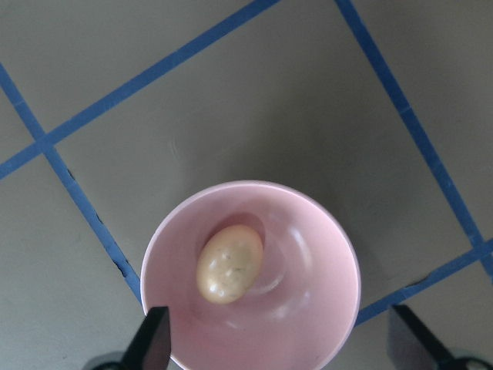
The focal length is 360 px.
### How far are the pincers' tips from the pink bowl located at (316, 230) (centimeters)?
Close to 8.7 centimeters.

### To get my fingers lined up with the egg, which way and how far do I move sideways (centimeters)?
2.6 centimeters to the left, roughly.

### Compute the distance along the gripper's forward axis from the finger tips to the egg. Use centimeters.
Approx. 8.3 centimeters.

